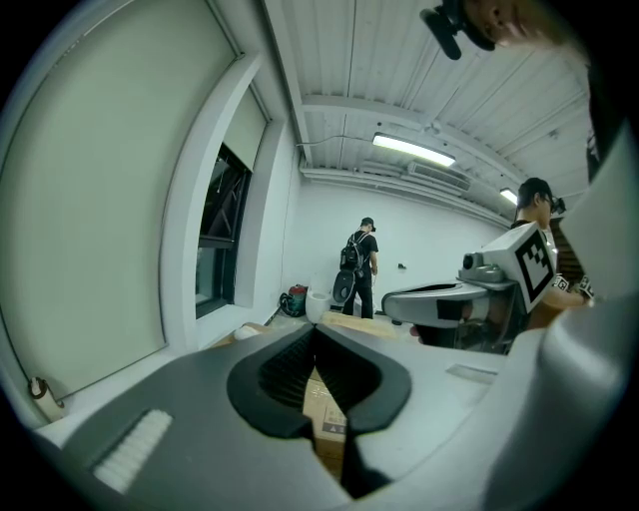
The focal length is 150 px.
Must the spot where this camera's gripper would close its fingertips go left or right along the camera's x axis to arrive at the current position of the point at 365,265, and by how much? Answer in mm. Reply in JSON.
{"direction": "right", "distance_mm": 657}

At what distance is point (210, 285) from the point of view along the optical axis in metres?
1.437

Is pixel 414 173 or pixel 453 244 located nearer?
pixel 414 173

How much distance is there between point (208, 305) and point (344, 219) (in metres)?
2.573

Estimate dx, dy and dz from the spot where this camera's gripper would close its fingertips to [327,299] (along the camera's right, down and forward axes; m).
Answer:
(0.154, 0.677, 2.218)

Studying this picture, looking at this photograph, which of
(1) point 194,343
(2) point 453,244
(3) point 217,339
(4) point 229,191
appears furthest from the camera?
(2) point 453,244

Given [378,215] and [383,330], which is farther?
[378,215]

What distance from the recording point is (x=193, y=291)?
654mm

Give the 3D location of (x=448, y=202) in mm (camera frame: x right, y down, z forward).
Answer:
(2747, -1093, 2475)

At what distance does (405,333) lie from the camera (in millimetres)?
2217

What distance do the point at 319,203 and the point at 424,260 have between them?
99.34 inches

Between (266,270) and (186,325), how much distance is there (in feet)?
3.716

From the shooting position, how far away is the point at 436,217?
9.226 ft

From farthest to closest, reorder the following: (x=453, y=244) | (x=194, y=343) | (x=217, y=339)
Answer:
(x=453, y=244)
(x=217, y=339)
(x=194, y=343)

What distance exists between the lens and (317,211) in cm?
287.9

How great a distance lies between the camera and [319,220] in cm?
287.7

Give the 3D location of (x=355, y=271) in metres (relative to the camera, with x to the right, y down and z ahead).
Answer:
(0.527, 0.248, 2.033)

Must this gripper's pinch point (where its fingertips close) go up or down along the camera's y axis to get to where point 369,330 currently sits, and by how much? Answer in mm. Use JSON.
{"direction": "down", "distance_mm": 464}

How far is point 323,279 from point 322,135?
2436mm

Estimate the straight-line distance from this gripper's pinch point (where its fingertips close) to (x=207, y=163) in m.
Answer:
0.937

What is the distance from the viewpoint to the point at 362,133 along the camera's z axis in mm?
1822

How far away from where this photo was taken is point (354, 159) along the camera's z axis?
2.504 meters

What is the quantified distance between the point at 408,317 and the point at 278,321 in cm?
234.7

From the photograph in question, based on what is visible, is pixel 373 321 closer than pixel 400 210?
Yes

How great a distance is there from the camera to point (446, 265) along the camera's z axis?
2794 mm

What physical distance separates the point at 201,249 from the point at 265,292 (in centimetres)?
87.6

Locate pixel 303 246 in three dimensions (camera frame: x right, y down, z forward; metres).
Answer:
(-0.285, -0.156, 2.880)
